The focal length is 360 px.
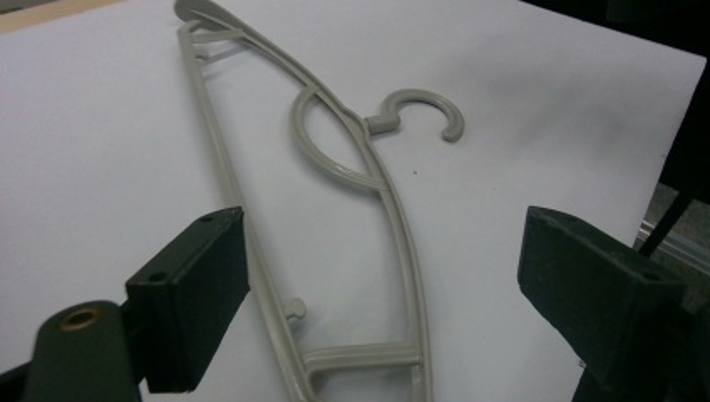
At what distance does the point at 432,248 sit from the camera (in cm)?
20.3

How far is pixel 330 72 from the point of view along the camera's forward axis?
310 mm

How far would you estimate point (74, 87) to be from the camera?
26.8cm

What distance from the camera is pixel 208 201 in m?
0.21

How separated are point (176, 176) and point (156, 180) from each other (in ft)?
0.04

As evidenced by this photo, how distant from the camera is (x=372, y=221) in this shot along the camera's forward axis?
0.21m

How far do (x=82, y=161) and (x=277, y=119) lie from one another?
0.12m

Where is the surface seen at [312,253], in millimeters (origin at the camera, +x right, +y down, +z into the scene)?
(-22, 29, 194)

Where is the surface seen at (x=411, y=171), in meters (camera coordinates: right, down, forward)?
(0.039, -0.019, 0.241)

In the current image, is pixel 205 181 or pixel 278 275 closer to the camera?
pixel 278 275

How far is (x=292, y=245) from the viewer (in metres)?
0.20

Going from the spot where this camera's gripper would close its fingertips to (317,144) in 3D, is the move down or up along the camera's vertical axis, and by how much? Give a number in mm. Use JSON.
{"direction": "up", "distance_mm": 45}

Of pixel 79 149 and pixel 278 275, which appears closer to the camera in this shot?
pixel 278 275

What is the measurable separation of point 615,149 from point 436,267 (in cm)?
19.0

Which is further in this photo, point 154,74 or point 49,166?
point 154,74

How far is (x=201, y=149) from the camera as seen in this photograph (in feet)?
0.78

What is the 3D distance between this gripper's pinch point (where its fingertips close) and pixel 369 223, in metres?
0.10

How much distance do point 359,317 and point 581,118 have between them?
257 mm

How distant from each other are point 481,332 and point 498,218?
0.08 meters

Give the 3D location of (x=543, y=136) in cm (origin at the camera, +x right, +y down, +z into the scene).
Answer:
(14.6, -4.9, 27.7)

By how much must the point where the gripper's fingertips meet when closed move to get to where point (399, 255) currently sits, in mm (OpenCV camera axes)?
(14, 23, 82)

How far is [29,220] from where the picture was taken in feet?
0.63

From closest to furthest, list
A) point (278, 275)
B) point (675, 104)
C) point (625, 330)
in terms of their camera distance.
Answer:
point (625, 330)
point (278, 275)
point (675, 104)

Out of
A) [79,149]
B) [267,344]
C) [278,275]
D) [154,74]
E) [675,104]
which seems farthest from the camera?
[675,104]

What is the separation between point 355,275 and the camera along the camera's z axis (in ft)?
0.62

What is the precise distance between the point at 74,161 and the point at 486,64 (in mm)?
338

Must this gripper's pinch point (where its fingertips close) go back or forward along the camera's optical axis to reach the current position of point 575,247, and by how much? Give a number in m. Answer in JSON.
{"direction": "back", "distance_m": 0.034}
